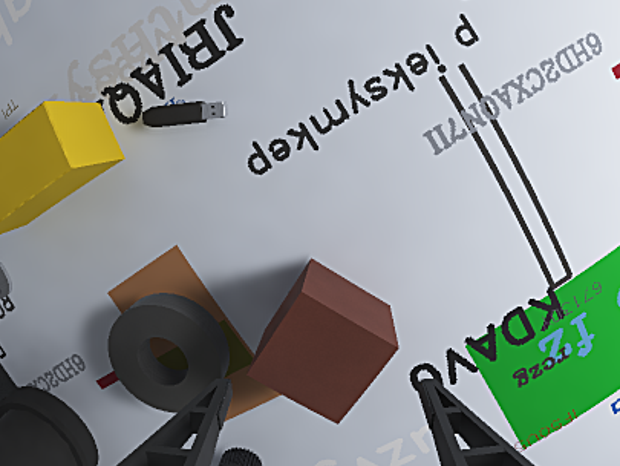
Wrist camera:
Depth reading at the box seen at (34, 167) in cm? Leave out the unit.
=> 19.2
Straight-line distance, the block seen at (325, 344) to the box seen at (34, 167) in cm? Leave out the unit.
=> 16.0
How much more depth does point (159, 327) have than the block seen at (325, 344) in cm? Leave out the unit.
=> 4.2
